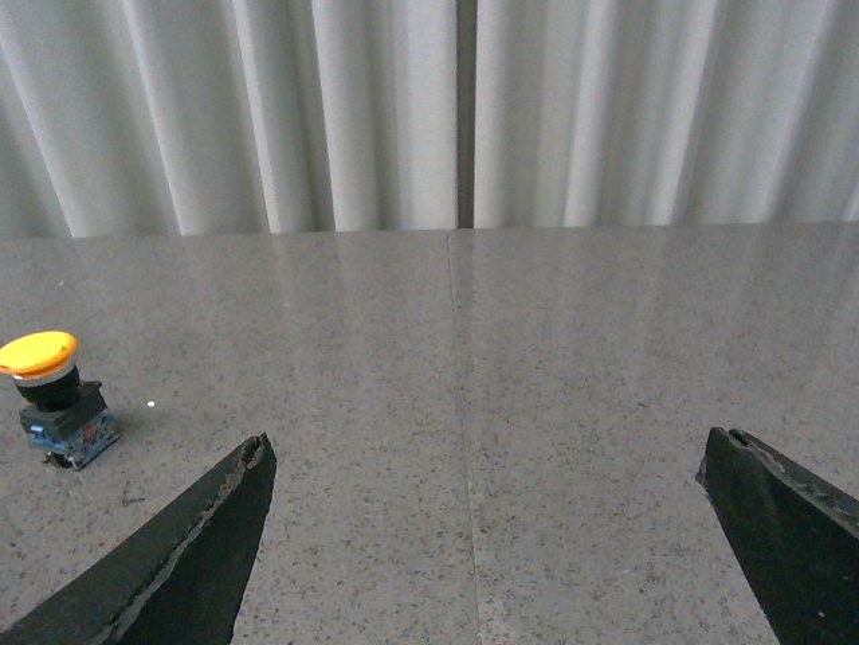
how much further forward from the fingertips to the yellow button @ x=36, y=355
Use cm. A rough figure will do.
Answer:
17 centimeters.
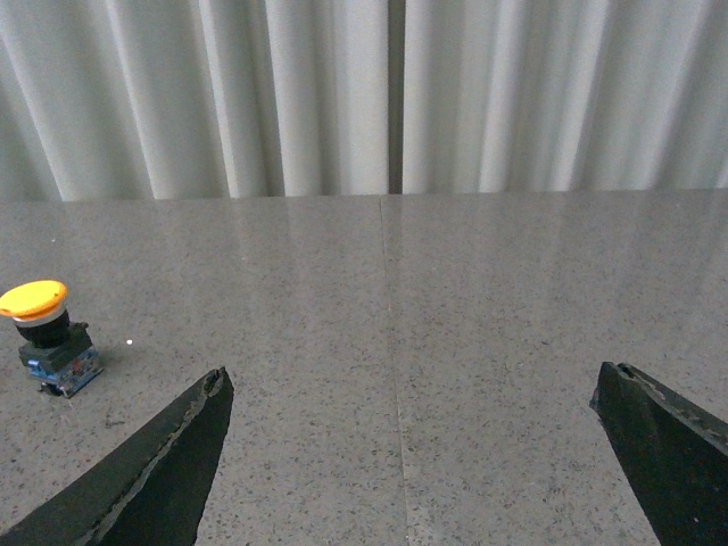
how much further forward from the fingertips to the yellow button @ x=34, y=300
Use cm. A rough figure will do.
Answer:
17 centimeters.
